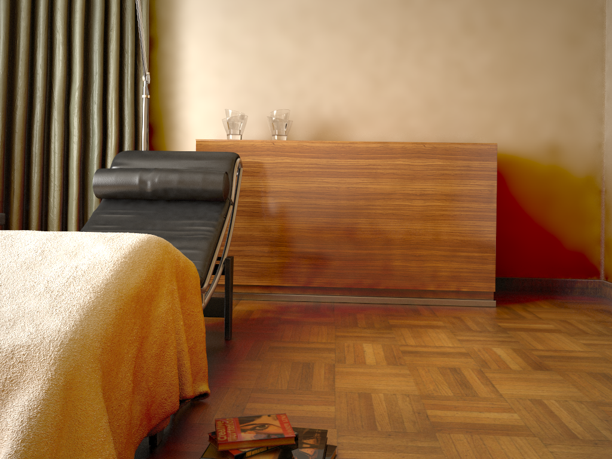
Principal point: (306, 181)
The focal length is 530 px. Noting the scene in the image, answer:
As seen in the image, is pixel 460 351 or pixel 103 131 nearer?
pixel 460 351

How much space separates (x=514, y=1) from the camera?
3327 millimetres

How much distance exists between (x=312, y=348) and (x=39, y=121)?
1.93 m

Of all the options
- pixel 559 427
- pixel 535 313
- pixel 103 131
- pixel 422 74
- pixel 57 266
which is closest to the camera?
pixel 57 266

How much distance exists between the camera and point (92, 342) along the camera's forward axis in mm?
942

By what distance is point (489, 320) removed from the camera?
2.59 metres

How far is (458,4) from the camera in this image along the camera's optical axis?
3345mm

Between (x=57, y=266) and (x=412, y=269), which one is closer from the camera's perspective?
(x=57, y=266)

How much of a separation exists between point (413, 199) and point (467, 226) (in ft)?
1.07

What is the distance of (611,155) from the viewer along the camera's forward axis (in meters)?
3.21

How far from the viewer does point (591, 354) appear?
2.07 meters

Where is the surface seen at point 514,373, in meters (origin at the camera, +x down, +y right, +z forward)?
(0.67, 0.73, 1.84)

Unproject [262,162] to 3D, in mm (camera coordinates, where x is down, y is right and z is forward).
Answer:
(-107, -246, 2953)

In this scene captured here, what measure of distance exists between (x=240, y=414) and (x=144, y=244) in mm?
581

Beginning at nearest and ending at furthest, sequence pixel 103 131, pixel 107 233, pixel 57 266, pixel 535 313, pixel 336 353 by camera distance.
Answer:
pixel 57 266
pixel 107 233
pixel 336 353
pixel 535 313
pixel 103 131

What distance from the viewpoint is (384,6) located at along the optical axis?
133 inches

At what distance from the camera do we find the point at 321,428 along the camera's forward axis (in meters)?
1.39

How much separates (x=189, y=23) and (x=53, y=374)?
2.92 meters

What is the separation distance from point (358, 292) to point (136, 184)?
4.55 feet

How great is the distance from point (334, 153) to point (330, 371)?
4.50ft

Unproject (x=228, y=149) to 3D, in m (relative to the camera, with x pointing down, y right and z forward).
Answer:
(-0.18, -0.44, 2.96)

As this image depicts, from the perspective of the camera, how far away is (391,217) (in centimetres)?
291

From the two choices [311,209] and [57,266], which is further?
[311,209]
